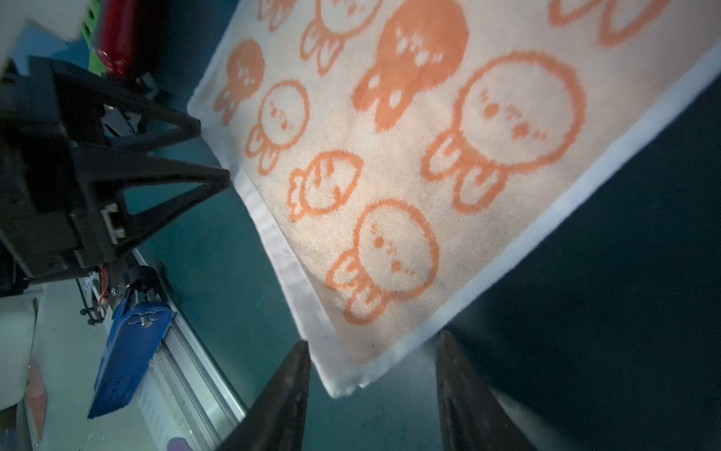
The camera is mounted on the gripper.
<question>Camera-to-spot at pixel (x=619, y=119) range in inches? Reply in plain English.</question>
<answer>Around 3.6 in.</answer>
<question>Say whether the spot at pixel (x=312, y=279) sits closer to the lens than the spot at pixel (x=628, y=389) does.</question>
<answer>No.</answer>
<question>Now find how far the spot at pixel (x=628, y=389) is from the spot at pixel (x=371, y=250). Give it in inches. Reply in plain English.</question>
<answer>Roughly 4.3 in.</answer>
<question>Does the spot at pixel (x=102, y=154) fall at a range of less than 9 in from the camera?</question>
<answer>Yes.</answer>
<question>distance from the spot at pixel (x=619, y=119) to the spot at pixel (x=312, y=279) in inches? Reply in plain English.</question>
<answer>About 6.2 in apart.</answer>
